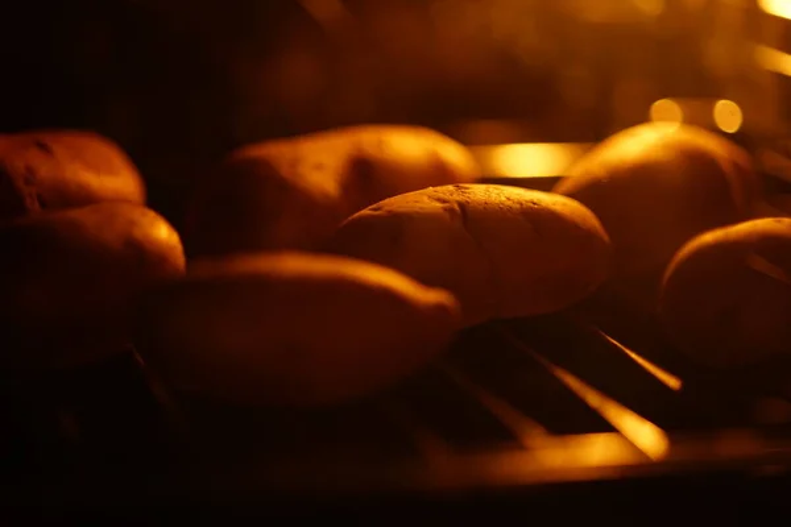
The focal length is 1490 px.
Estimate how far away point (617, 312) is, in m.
0.65
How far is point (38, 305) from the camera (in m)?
0.56
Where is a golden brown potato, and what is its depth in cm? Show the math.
Position in the image: (292, 328)
Opposite edges: (141, 331), (458, 323)
Apparent size = √((458 - 141)² + (331 - 323)²) = 317 px
Physical size ≈ 11.0 cm
Distance from the camera = focal length × physical size / apparent size = 1490 × 11.0 / 317 = 51.7 cm
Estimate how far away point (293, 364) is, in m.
0.51
